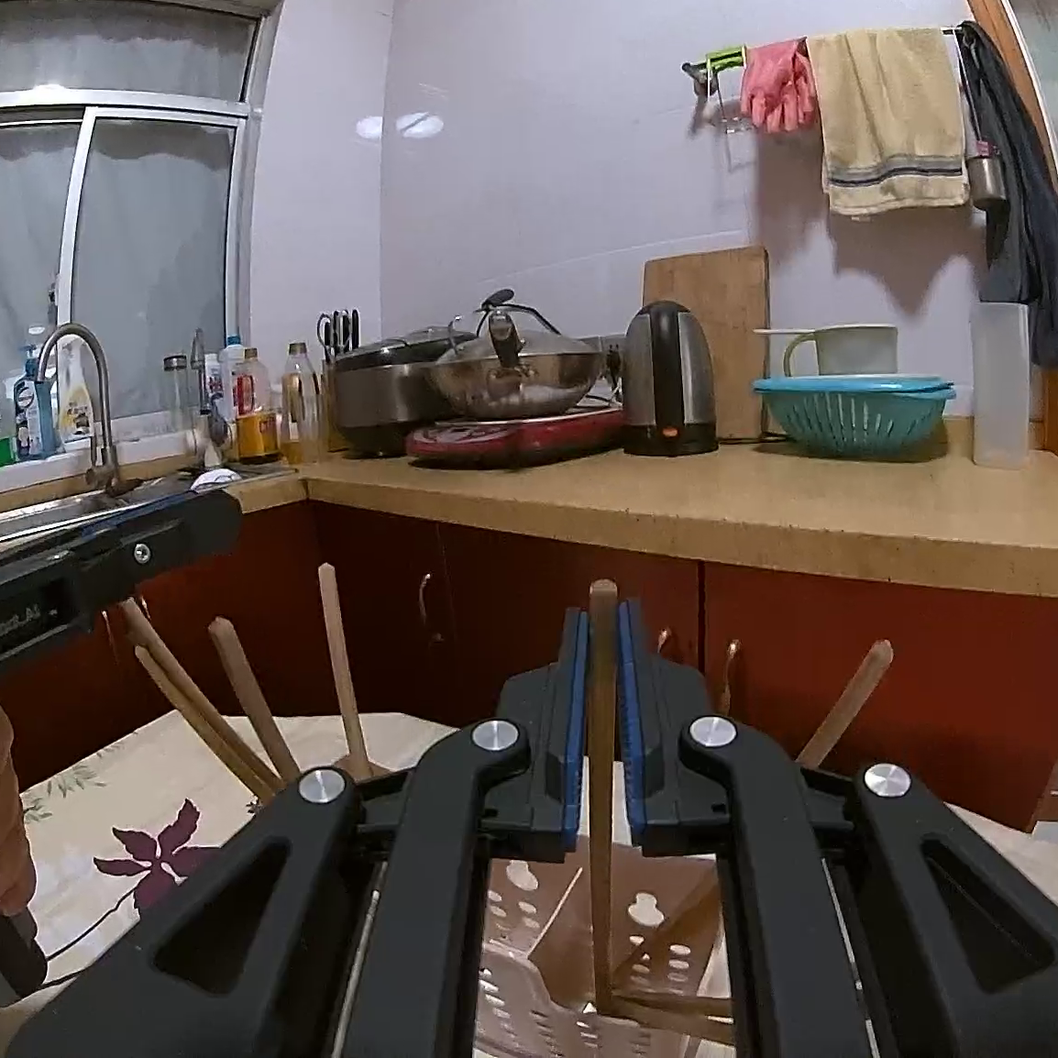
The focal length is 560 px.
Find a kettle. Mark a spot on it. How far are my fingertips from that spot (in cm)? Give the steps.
Where the fingertips would meet: pixel (605, 639), depth ≈ 12.9 cm
Kettle: pixel (664, 360), depth ≈ 78.4 cm
Forward = object depth - fingertip depth = 78.4 - 12.9 = 65.5 cm
Right of the fingertips ≈ 8.9 cm
Down from the fingertips ≈ -21.2 cm
Straight-line distance = sqrt(forward^2 + right^2 + down^2) = sqrt(65.5^2 + 8.9^2 + (-21.2)^2) = 69.4 cm
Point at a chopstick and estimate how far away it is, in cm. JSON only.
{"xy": [240, 675], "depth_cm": 12.3}
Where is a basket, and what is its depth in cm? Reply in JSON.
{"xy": [832, 414], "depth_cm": 68.8}
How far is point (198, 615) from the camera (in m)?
0.713
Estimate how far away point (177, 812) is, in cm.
30.9
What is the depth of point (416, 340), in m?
1.028
